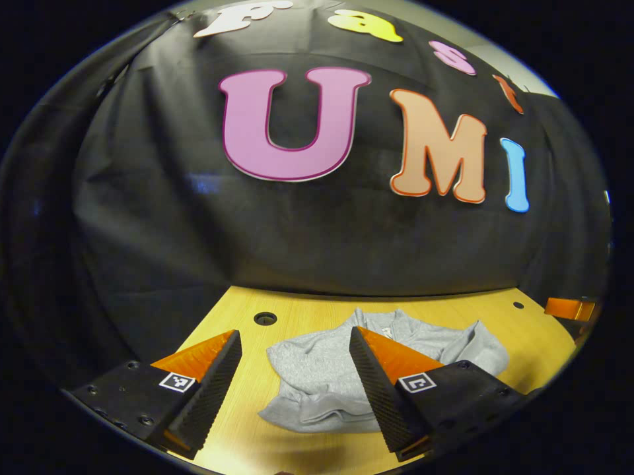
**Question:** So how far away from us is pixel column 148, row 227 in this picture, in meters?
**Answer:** 0.36 m

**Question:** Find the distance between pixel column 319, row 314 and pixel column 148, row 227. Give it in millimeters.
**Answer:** 451 mm

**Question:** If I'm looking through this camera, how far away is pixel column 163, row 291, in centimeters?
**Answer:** 40 cm

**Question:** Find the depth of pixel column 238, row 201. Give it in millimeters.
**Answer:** 396 mm

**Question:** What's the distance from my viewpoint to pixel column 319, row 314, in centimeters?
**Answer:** 46 cm

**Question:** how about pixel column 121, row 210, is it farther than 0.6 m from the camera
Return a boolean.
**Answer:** False

